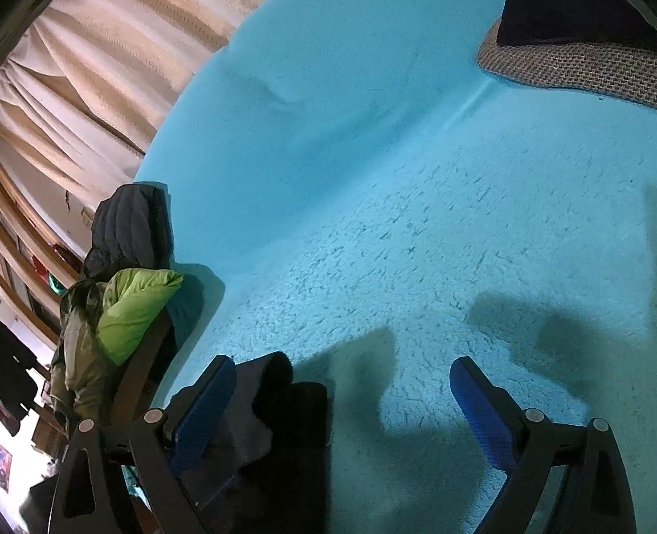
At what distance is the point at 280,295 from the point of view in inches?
16.39

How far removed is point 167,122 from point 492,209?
2.436 ft

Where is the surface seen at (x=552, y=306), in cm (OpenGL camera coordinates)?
(13.2, -2.2, -12.3)

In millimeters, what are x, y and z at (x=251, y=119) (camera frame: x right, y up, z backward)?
(-167, 320, -519)

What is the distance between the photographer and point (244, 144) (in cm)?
54.9

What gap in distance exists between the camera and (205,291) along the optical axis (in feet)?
2.544

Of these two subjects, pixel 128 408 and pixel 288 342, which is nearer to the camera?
pixel 288 342

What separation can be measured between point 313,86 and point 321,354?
0.492 m

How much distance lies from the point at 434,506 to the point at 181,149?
0.777m

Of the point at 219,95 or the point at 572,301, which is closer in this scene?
the point at 572,301

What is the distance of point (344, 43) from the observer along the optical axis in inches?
16.04

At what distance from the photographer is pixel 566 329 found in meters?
0.107

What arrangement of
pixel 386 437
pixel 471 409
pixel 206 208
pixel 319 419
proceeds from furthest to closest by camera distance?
pixel 206 208 → pixel 319 419 → pixel 386 437 → pixel 471 409

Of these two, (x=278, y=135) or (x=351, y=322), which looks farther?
(x=278, y=135)

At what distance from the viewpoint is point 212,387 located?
89mm

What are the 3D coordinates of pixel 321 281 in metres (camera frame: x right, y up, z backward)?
(-0.009, -0.018, -0.353)

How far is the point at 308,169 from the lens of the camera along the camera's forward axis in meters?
0.548

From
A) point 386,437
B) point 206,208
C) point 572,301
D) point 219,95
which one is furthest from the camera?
point 206,208

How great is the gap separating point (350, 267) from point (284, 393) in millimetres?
171

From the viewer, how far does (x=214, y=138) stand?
1.817 feet

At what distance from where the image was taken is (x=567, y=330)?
4.19 inches

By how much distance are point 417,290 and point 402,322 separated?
0.102ft

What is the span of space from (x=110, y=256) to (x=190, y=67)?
696 millimetres
